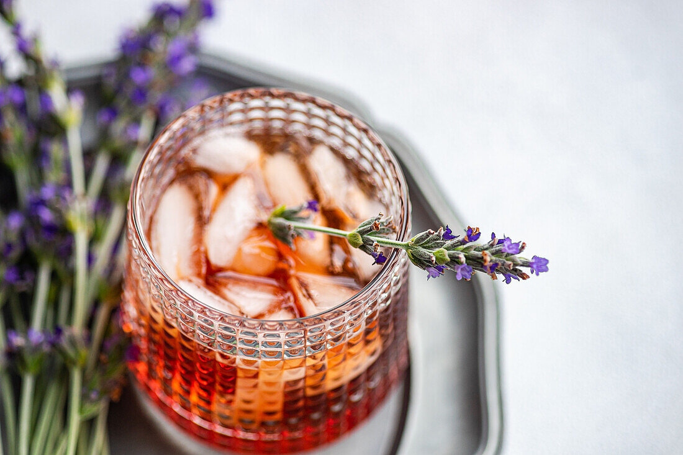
Q: Camera-to-textured drinking glass range (centimeters)?
A: 32
Q: nearer the camera? the lavender sprig seen at (419, 246) or the glass rim
A: lavender sprig
Q: Estimate the distance between the camera and the surface at (138, 121). [centimeters]
A: 43
Q: Determine whether the ice cube seen at (177, 233) is positioned at a distance of less than 71 centimeters from the camera.
A: yes
Q: Find the depth of the surface at (323, 110). [centimeters]
A: 36
Q: How distant is the lavender sprig seen at (419, 246) from the textured drinking glass seen at (267, 354) (centimeters)?
A: 6
Q: Compute the depth of the surface at (113, 351) in camera coordinates. [centimeters]
A: 37
Q: Please report the distance between the lens and the surface at (250, 280). [centimeters]
A: 35
